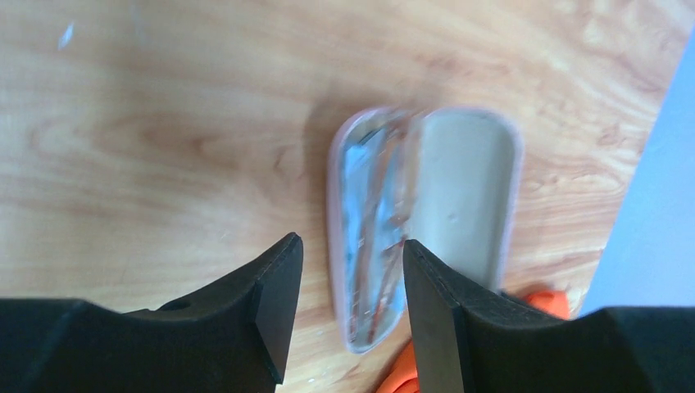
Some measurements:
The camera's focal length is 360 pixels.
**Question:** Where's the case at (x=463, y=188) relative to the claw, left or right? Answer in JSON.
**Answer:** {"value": "right"}

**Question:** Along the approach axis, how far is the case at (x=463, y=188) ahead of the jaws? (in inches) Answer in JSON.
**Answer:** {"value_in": 2.5}

